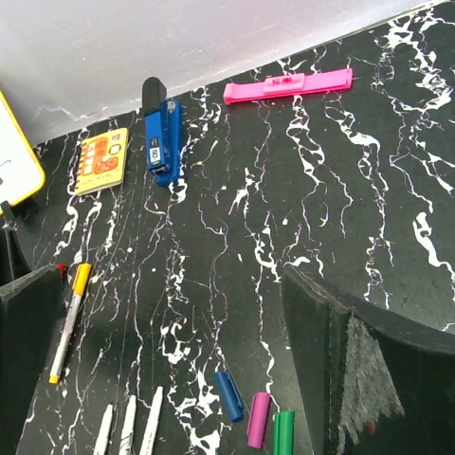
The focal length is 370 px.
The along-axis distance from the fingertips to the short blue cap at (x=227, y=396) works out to 0.4 in.
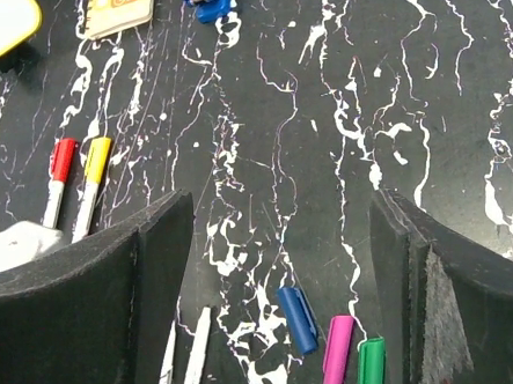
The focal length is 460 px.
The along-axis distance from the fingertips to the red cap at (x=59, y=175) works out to 6.3 in.
